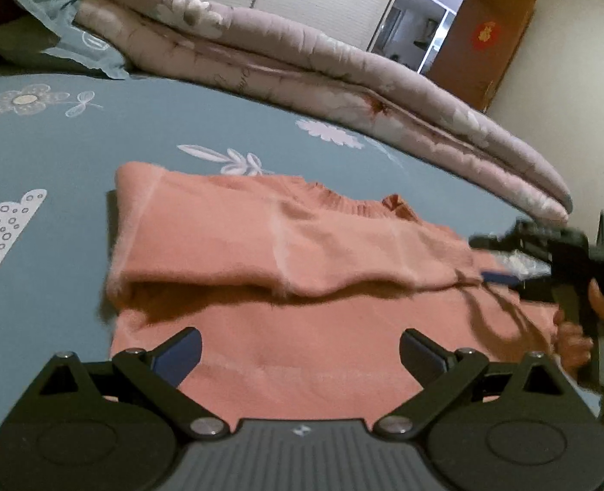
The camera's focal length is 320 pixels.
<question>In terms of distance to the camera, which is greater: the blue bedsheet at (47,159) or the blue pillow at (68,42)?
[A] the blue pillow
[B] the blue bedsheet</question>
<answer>A</answer>
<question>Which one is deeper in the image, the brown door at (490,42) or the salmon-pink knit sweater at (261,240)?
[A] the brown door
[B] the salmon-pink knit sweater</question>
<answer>A</answer>
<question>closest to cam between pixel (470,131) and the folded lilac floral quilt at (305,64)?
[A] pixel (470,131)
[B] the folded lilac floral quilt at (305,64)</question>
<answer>B</answer>
